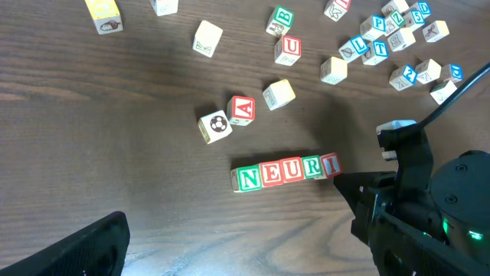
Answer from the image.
How far does the blue-faced cube near 377,54 sit to either side of the jaws? No need to be exact.
Answer: 0.22 meters to the right to line up with the blue-faced cube near 377,54.
After going 0.2 meters forward, am I still short of the blue-faced cube near 377,54? Return a boolean.
Answer: true
